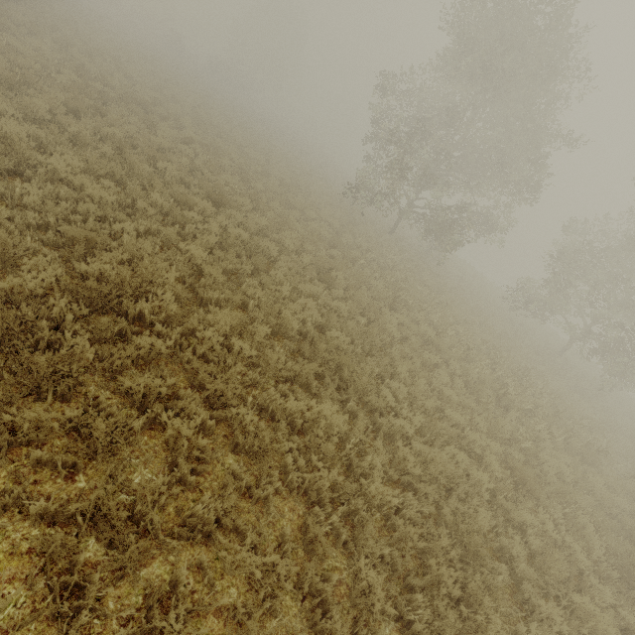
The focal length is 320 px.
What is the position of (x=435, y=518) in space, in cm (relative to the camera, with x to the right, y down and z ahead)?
(210, 358, 566)

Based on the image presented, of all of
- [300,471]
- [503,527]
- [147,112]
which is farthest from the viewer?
[147,112]

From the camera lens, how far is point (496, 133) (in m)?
18.6

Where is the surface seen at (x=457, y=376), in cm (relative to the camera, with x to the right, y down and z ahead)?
(460, 194, 1041)

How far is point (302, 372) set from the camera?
20.1 ft

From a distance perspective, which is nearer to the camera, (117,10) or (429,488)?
(429,488)

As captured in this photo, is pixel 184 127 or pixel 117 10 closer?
pixel 184 127

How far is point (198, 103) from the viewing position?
2217 cm

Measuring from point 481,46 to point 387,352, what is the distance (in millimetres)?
17900

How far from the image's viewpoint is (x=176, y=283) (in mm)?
6168

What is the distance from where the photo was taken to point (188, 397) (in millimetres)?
4625

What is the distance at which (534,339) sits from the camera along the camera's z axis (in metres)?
22.5

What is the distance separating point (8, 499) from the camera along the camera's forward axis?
2.87 metres

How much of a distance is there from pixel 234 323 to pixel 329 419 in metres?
2.45

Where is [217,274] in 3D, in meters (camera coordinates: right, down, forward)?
(-2.19, -0.95, 6.99)

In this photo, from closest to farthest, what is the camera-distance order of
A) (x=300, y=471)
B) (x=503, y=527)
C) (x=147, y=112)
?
(x=300, y=471), (x=503, y=527), (x=147, y=112)

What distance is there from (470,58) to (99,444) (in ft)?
71.4

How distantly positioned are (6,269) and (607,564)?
13.0m

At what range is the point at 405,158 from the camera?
19.2m

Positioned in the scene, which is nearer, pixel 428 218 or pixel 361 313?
pixel 361 313

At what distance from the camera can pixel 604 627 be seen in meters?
4.94
